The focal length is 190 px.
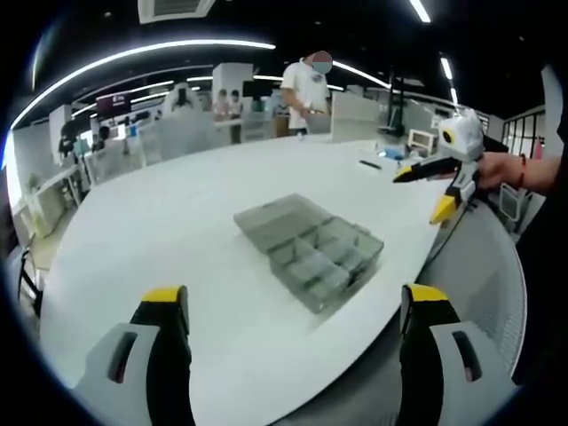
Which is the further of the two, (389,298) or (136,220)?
(136,220)

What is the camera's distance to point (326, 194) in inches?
21.45

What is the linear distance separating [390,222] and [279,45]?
5053 millimetres

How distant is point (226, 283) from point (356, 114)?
145.3 cm

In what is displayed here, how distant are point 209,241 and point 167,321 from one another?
31.5cm

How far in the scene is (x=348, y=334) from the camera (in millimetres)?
200

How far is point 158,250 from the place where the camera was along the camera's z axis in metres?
0.317

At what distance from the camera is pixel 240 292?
259 mm

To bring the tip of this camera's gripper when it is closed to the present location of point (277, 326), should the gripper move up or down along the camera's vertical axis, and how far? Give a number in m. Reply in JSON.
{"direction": "down", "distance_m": 0.109}

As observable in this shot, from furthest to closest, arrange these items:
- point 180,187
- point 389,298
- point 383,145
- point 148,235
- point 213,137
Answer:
point 383,145, point 213,137, point 180,187, point 148,235, point 389,298

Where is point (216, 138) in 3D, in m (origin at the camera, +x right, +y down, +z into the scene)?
(-0.540, -0.478, 1.204)

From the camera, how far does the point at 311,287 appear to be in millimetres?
226

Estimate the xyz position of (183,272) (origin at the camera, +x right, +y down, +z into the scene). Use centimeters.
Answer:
(-19.3, 11.7, 28.0)

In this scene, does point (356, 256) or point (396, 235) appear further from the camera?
point (396, 235)

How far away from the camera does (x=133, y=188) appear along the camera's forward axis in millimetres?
585

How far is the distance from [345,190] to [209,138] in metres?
1.045

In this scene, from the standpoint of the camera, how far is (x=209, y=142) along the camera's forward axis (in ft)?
3.867

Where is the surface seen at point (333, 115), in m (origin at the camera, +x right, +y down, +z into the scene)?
(0.278, -0.609, 1.149)

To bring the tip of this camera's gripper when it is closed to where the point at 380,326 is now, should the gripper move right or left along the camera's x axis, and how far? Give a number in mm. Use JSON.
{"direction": "right", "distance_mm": 127}

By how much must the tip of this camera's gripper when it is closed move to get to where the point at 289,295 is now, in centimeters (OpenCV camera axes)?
(-0.1, 8.2, 13.5)

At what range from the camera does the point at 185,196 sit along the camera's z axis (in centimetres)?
52.4

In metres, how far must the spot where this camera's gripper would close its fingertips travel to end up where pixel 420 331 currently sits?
0.092

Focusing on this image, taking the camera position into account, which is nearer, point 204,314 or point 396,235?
point 204,314

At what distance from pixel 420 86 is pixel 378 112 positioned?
13.094 ft

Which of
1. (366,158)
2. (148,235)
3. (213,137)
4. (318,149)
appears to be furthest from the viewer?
(213,137)

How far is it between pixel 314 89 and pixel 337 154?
37.33 inches

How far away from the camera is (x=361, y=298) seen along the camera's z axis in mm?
249
